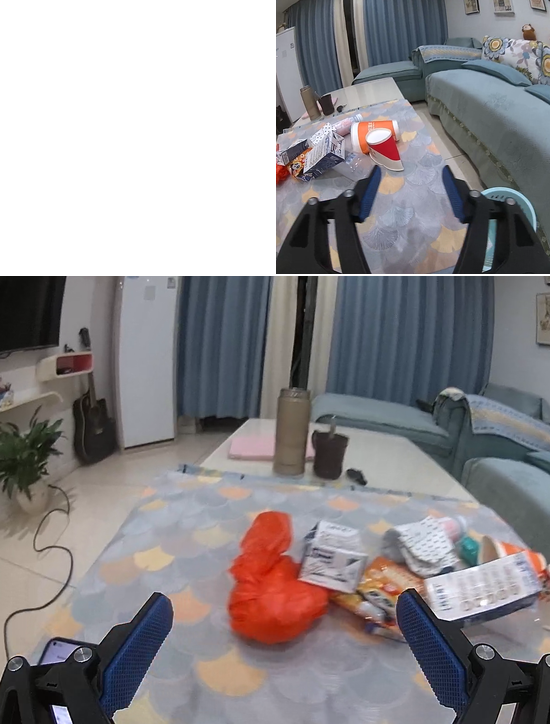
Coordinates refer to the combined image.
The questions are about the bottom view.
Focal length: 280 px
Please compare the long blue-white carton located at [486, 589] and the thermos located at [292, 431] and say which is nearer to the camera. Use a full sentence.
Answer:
Between the long blue-white carton located at [486, 589] and the thermos located at [292, 431], the lens is nearest to the long blue-white carton.
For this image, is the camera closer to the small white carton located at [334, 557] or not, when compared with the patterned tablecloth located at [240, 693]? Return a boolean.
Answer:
false
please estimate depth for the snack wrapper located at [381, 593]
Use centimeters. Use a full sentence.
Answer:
From the lens, the snack wrapper located at [381, 593] is about 26.3 cm away.
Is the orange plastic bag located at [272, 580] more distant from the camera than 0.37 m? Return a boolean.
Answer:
false
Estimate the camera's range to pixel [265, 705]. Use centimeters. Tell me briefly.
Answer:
The z-distance from the camera to pixel [265, 705] is 17.5 cm.
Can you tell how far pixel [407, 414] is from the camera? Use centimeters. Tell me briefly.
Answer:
Measured from the camera, pixel [407, 414] is 154.4 cm away.
